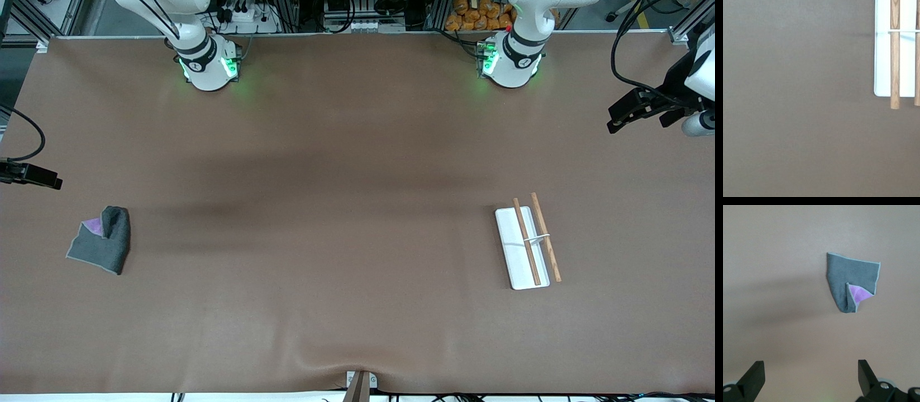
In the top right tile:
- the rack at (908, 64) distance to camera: 56.9 cm
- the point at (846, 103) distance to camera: 63.8 cm
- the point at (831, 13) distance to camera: 61.7 cm
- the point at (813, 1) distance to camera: 62.1 cm
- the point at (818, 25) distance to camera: 62.6 cm
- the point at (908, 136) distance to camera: 61.9 cm
